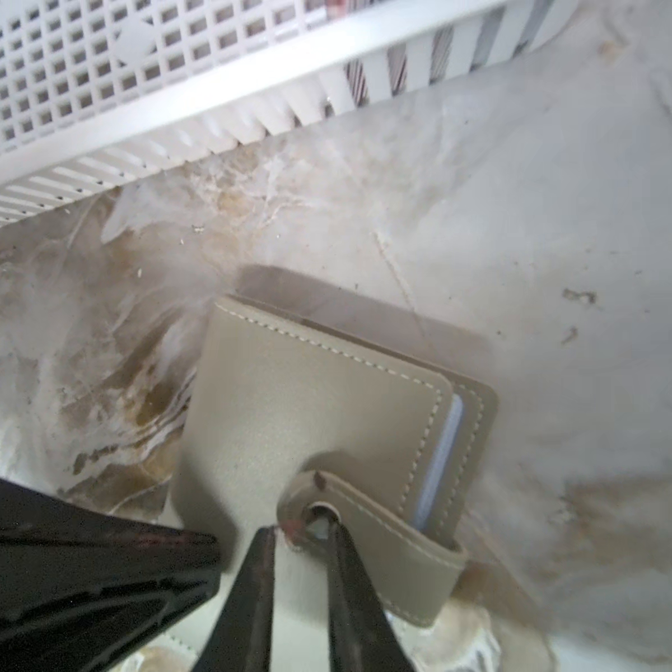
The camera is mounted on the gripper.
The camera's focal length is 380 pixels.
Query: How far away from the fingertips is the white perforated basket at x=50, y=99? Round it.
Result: 17 cm.
